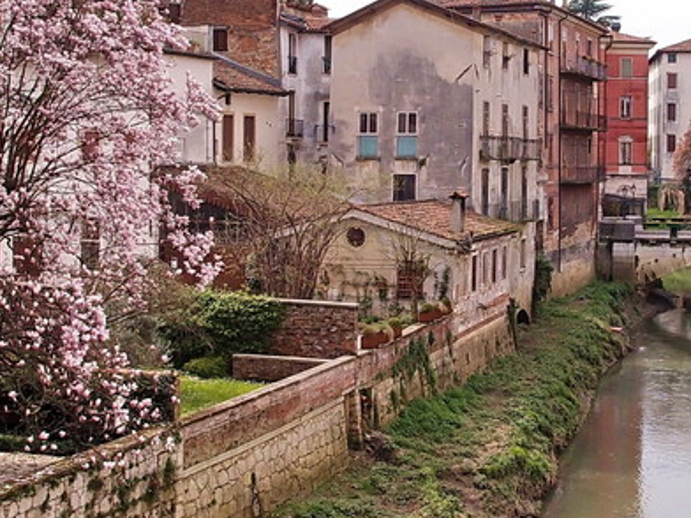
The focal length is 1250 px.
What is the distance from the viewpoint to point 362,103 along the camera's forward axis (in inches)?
1451

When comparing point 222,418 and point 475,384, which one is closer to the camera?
point 222,418

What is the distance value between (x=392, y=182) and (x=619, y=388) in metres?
8.96

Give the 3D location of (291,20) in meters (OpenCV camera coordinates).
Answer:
(-1.66, -7.44, 38.96)

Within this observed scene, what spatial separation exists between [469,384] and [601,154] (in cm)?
2973

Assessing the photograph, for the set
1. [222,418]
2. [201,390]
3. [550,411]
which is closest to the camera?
[222,418]

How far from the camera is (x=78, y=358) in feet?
40.6

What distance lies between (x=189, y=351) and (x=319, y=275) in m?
5.42

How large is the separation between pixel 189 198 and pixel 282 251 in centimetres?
1155

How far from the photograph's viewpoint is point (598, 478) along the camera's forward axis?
24821 mm

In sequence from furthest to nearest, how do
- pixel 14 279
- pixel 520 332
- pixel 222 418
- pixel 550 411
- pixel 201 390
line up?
pixel 520 332 → pixel 550 411 → pixel 201 390 → pixel 222 418 → pixel 14 279

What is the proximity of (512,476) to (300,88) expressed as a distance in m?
20.1

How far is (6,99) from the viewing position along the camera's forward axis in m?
12.6

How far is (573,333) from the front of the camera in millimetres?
36319

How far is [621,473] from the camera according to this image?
83.0 feet

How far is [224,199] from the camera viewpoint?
94.4ft

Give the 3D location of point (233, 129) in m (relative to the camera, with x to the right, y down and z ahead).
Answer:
(-3.10, -3.63, 35.28)

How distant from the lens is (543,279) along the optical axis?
40.3m

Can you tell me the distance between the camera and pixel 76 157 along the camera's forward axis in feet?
45.7

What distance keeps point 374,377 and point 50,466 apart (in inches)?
378

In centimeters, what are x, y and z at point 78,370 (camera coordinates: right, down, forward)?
(-262, 110, 1278)

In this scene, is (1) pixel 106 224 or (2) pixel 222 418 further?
(2) pixel 222 418

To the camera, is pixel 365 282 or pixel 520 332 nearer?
pixel 365 282
